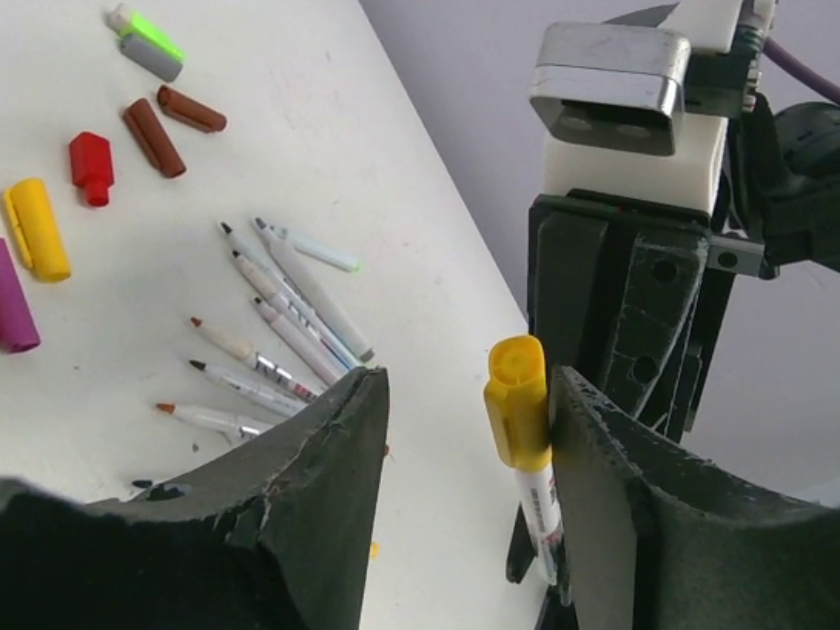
When the thin white pen barrel located at x=336, y=319 and the yellow pen cap located at x=28, y=204 are compared by distance to the camera, the closer is the yellow pen cap.
Measured point to point, the yellow pen cap located at x=28, y=204 and the thin white pen barrel located at x=336, y=319 are 17.4 cm apart.
Lengthwise, the yellow pen cap located at x=28, y=204 comes in at around 4.2 cm.
